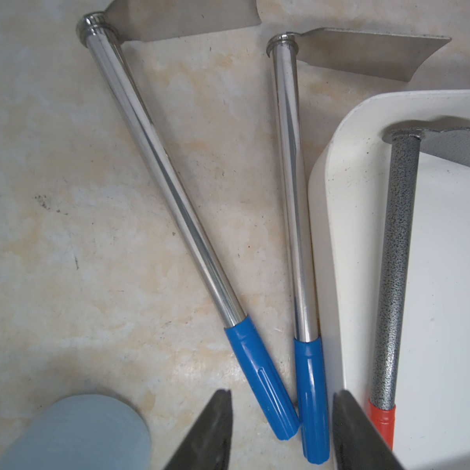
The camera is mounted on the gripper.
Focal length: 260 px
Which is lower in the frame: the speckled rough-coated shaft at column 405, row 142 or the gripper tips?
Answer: The gripper tips.
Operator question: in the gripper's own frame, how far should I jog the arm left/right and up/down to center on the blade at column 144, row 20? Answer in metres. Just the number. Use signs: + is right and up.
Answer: (-0.096, 0.139)
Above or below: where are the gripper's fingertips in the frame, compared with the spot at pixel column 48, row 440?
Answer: Above.
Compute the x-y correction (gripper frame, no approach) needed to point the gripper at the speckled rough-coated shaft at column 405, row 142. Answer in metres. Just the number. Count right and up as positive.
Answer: (0.107, 0.060)
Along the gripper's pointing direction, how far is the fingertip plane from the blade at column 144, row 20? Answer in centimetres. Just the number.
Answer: 18.6
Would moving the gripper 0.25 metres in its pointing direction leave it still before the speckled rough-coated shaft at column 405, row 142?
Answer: Nope.
